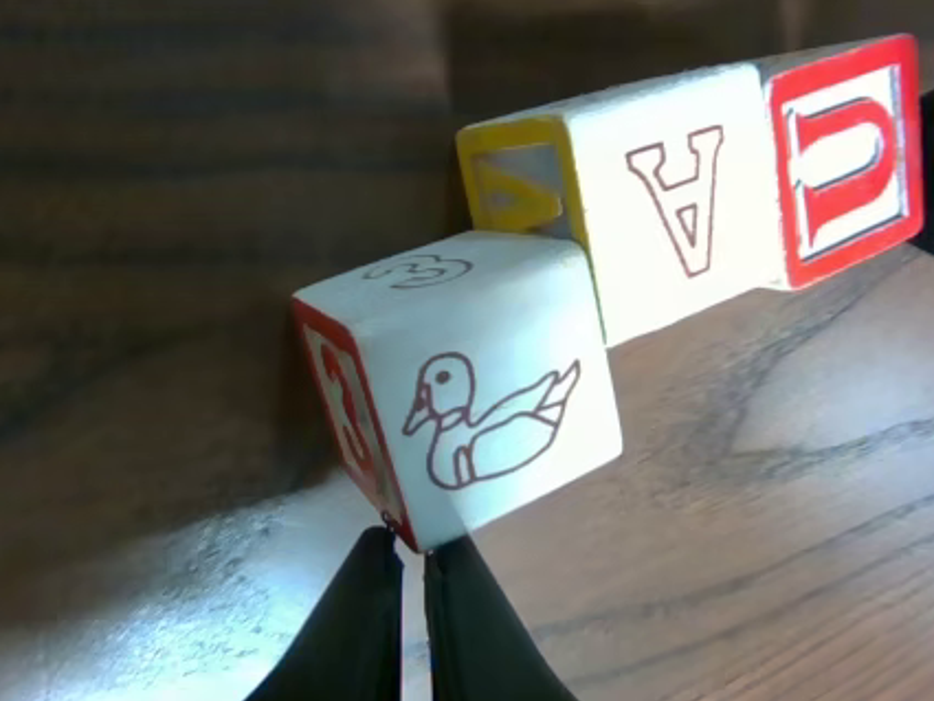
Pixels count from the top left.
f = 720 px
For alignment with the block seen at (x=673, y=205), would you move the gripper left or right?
right
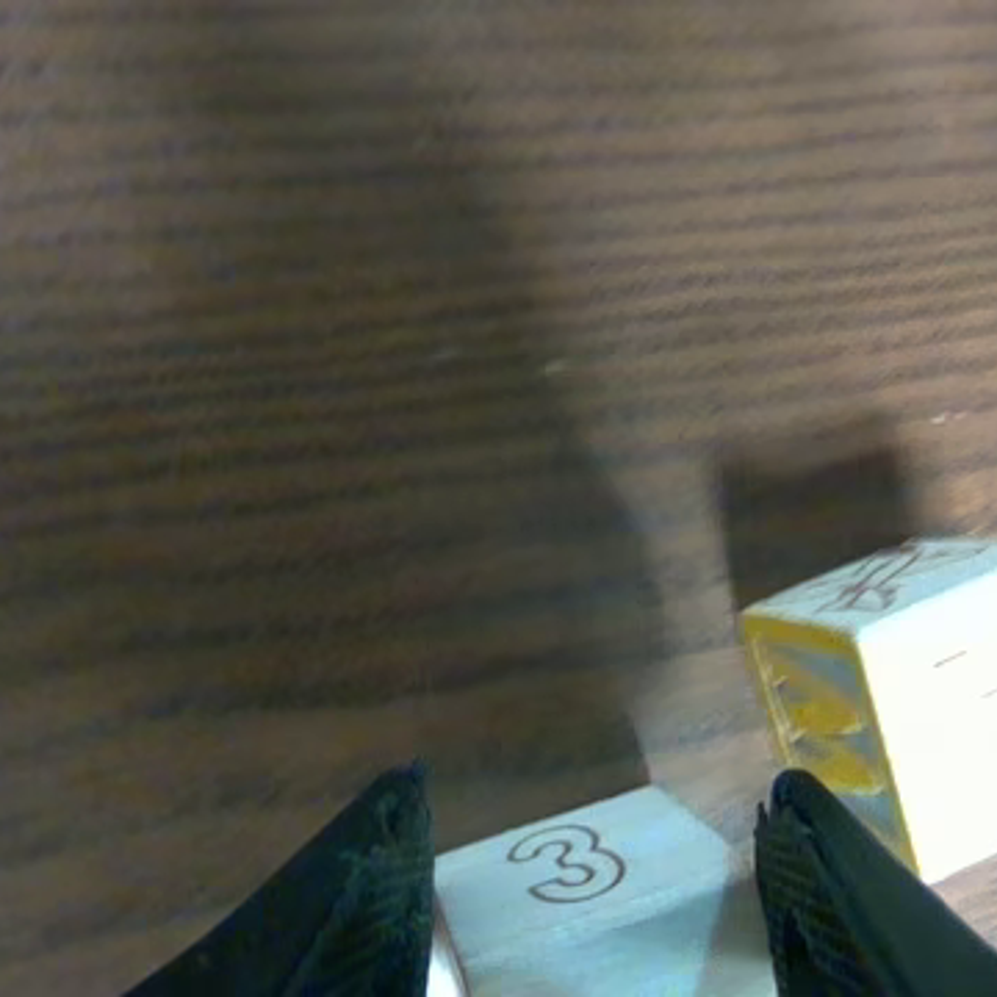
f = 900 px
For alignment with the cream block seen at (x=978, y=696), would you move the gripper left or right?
right
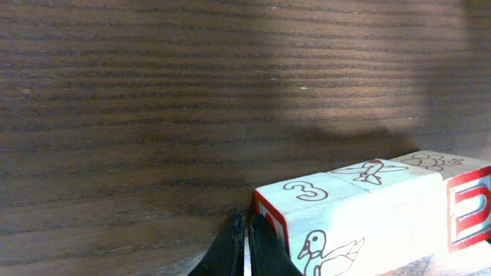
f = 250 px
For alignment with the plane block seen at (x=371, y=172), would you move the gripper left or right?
right
